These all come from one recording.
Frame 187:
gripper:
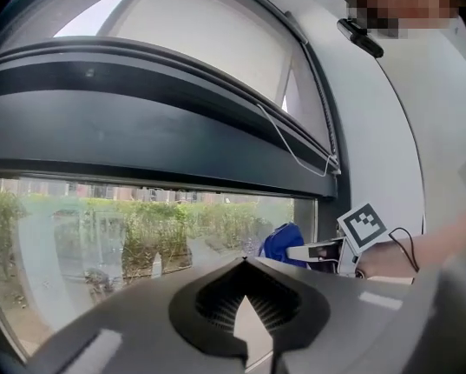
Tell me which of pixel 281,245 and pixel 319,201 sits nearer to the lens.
Pixel 281,245
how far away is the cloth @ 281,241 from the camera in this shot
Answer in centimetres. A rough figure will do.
25 cm
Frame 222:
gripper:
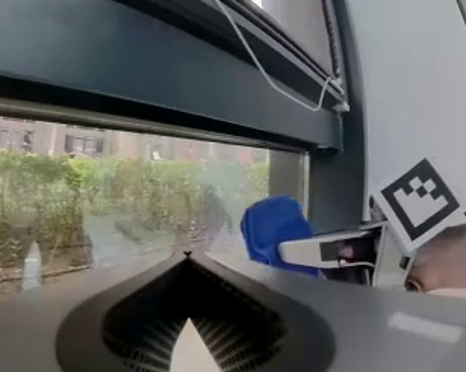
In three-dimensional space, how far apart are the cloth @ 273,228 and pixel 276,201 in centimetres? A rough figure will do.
3 cm
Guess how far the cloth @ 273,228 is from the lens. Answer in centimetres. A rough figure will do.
28 cm
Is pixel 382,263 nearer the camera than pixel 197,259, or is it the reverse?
Pixel 197,259
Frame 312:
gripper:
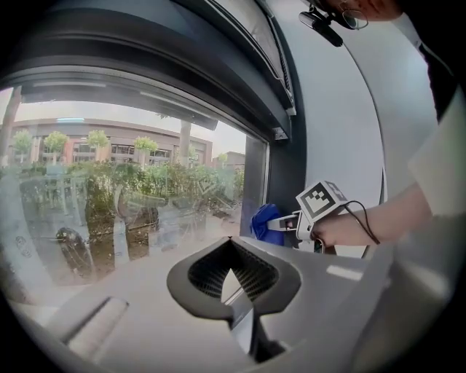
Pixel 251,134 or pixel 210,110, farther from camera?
Pixel 251,134
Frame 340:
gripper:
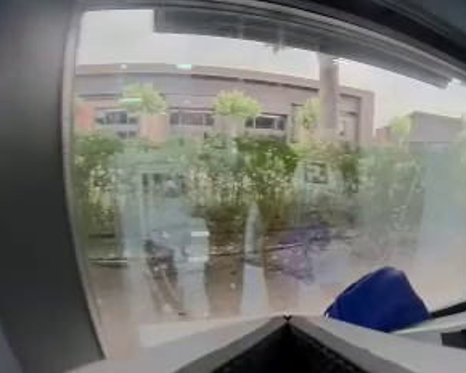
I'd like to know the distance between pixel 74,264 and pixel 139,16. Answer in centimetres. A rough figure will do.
26 cm
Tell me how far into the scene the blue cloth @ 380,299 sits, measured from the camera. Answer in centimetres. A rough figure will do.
17 cm
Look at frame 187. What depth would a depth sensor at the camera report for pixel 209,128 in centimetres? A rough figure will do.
13 cm
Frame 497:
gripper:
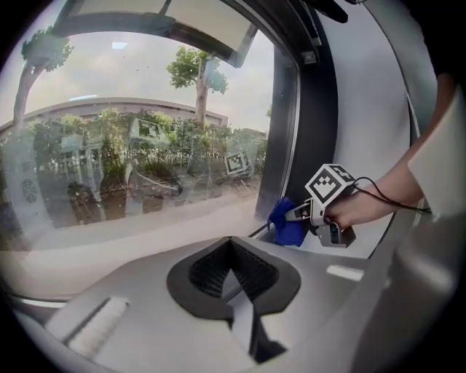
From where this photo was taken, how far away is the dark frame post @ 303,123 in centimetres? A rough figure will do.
28 cm
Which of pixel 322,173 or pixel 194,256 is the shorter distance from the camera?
Pixel 194,256
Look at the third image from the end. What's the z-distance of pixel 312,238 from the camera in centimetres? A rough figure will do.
17 cm
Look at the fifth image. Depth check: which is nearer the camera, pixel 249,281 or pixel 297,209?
Pixel 249,281
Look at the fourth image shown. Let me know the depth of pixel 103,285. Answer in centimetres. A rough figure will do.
27 cm
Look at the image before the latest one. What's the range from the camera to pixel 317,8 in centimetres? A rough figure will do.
21 cm
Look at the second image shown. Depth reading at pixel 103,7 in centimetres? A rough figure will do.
10 cm
